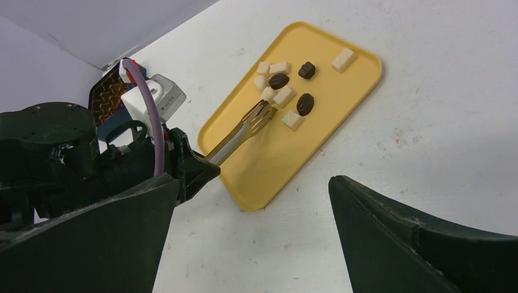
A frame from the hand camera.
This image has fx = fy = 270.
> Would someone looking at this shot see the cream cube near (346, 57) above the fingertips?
Yes.
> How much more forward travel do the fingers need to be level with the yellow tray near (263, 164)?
176 mm.
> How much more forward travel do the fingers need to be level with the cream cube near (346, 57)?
278 mm.
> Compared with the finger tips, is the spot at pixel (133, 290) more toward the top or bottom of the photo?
Bottom.
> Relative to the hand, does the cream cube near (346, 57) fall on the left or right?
Right.
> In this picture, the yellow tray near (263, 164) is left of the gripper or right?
Right.
